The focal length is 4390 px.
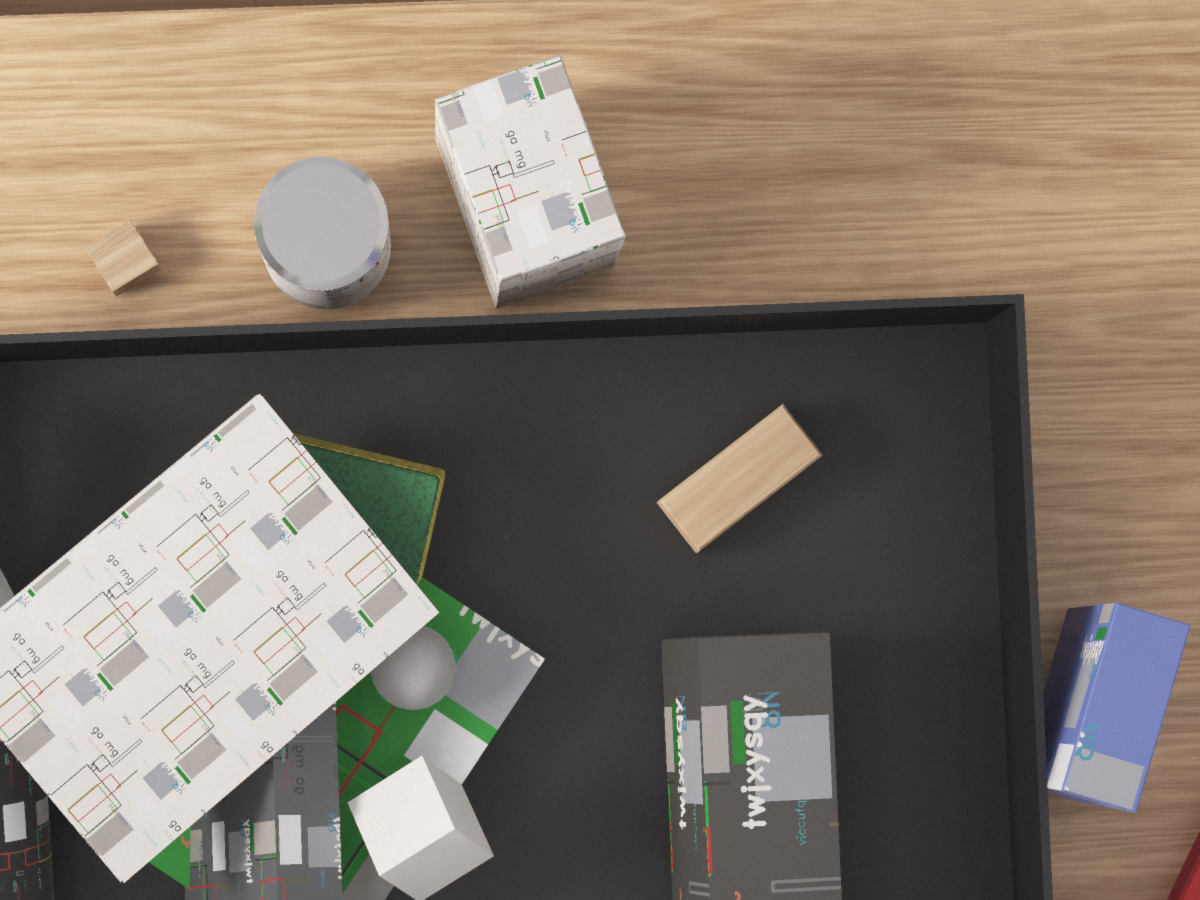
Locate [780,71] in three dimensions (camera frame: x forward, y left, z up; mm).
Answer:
(2296, -94, 198)

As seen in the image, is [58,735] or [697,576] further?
[697,576]

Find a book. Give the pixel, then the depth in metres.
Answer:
(195, 637), 2.149 metres

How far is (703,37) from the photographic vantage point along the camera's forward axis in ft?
7.530

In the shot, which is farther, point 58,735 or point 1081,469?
point 1081,469

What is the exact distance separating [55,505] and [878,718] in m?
0.440

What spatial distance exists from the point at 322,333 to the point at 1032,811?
42.5 centimetres

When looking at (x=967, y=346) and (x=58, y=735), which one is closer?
(x=58, y=735)

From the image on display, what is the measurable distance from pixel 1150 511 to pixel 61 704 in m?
0.578

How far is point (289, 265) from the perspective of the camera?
84.99 inches

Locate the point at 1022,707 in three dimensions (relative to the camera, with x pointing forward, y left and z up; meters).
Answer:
(2.208, -0.212, -0.129)

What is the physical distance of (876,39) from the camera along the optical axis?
2.298m

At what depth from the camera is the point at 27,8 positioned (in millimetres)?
3046

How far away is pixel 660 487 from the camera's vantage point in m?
2.279

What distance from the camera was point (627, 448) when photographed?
227.9cm

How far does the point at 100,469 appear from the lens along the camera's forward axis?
2269 mm

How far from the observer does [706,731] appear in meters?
2.189

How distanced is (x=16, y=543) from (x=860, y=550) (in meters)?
0.436

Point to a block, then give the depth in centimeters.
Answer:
(739,478), 225.1 centimeters
